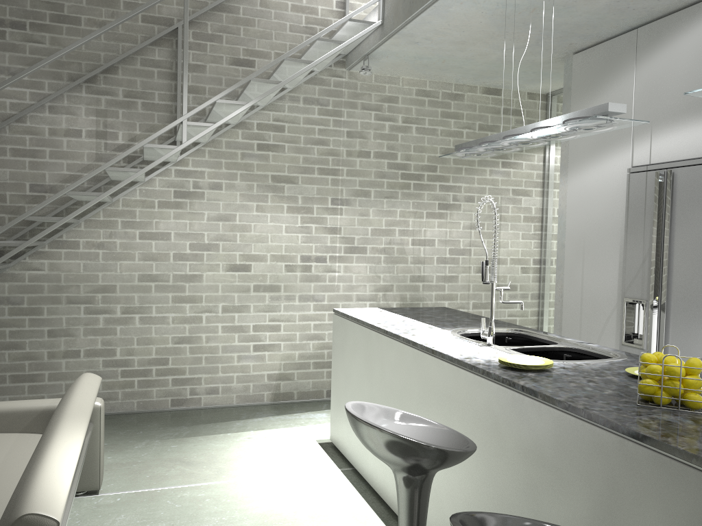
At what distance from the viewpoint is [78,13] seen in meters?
4.75

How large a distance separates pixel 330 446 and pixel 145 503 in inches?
55.1

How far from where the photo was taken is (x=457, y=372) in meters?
2.63

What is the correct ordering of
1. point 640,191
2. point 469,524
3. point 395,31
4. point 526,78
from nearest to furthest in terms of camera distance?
point 469,524 → point 640,191 → point 395,31 → point 526,78

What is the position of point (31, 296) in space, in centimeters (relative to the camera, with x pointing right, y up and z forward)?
(-249, -26, 474)

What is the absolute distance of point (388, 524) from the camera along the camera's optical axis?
125 inches

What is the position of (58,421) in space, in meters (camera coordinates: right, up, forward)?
(-1.20, -0.65, 2.49)

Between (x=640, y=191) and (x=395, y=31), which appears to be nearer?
(x=640, y=191)

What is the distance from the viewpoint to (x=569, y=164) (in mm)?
4833

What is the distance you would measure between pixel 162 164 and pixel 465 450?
12.8ft

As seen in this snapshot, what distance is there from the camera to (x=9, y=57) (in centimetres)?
461

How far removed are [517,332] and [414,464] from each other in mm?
1842

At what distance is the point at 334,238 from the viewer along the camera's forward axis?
5505mm

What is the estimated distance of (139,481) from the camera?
12.0 feet

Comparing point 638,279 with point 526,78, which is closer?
point 638,279

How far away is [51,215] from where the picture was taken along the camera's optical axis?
15.4 ft

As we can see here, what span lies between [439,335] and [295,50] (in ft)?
7.86

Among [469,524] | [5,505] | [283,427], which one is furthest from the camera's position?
[283,427]

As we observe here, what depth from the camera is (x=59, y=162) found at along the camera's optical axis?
187 inches

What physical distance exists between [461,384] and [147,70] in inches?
149

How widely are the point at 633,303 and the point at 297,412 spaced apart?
2.76 m

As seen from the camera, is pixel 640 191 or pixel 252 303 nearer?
pixel 640 191

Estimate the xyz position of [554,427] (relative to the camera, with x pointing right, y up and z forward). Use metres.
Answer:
(0.67, -0.54, 2.01)
